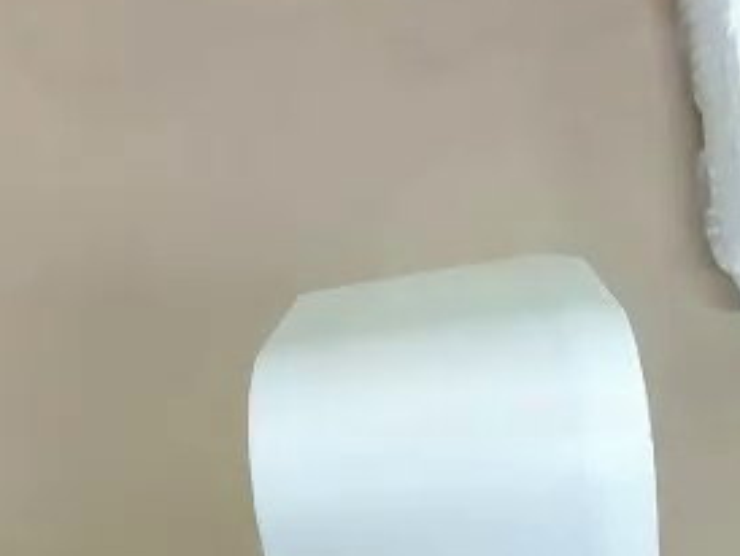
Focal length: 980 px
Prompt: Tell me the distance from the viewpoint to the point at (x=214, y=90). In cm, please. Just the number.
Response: 42.1

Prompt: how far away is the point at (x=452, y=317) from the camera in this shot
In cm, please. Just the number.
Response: 11.5

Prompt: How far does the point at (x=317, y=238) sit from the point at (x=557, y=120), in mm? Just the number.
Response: 119

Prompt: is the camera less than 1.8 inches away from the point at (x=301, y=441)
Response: No.

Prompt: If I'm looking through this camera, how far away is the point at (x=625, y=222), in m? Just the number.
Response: 0.433

